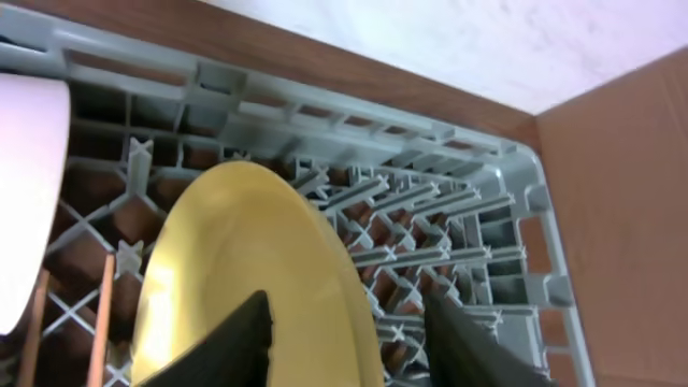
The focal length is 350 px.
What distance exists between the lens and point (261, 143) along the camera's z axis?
29.0cm

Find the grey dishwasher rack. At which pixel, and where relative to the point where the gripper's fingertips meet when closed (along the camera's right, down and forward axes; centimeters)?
[321,102], offset (-1.3, -9.7, 15.0)

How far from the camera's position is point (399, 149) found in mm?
322

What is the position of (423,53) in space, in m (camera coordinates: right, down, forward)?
(0.101, -0.171, 0.428)

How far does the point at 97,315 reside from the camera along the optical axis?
21.1 centimetres

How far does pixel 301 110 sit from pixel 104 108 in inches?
5.19

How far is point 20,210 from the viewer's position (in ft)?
0.397

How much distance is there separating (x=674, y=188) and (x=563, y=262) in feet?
0.776

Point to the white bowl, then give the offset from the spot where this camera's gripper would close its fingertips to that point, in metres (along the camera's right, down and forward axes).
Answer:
(26,184), offset (-0.111, -0.038, 0.028)

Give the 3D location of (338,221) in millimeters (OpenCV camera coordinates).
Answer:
(-2, 27, 316)

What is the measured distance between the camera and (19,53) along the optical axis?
0.585 ft

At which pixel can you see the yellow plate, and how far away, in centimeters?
(238,258), 17.5 centimeters

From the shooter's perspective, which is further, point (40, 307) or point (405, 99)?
point (405, 99)

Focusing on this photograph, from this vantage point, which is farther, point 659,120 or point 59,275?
point 659,120

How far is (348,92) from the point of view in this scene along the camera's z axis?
0.393 metres

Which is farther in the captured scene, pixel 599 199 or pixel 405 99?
pixel 599 199

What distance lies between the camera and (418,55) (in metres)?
0.431

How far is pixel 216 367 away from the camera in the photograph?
0.058m

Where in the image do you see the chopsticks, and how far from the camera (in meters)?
(102,316), 0.206 meters

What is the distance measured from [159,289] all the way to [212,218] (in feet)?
0.211

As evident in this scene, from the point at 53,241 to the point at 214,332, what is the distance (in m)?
0.211
